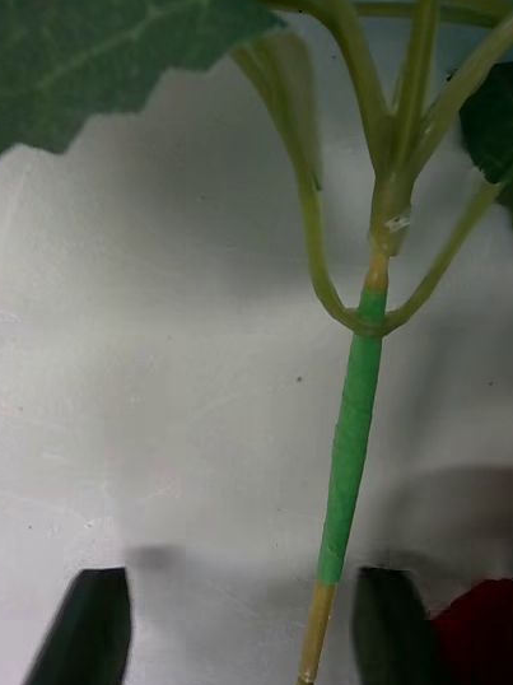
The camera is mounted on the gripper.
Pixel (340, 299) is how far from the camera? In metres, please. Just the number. 0.10
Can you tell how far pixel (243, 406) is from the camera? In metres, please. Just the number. 0.10
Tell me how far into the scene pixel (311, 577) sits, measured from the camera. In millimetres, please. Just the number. 113
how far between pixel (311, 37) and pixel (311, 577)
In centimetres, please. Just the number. 11
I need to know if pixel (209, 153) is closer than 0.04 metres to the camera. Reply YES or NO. NO
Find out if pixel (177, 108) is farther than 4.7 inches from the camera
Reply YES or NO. NO
